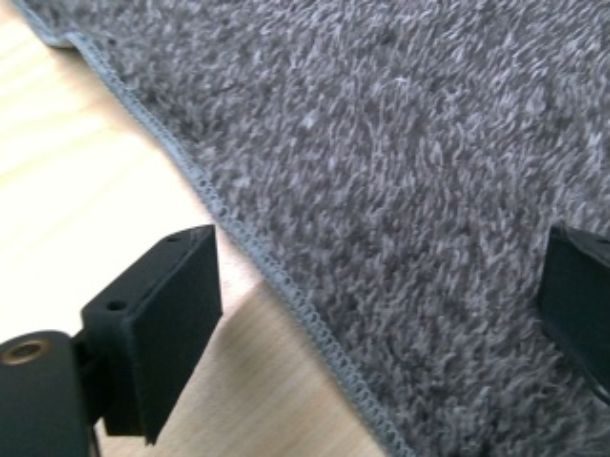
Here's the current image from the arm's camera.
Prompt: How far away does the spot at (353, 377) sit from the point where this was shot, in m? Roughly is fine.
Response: About 0.10 m

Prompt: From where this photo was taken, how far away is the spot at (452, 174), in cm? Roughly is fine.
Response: About 11 cm

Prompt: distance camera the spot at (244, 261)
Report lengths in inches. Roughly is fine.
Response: About 5 in

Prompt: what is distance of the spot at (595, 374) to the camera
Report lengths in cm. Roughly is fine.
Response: About 7 cm

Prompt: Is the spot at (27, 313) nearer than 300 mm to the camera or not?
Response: Yes

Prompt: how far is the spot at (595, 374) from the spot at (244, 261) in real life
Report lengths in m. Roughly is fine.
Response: About 0.08 m

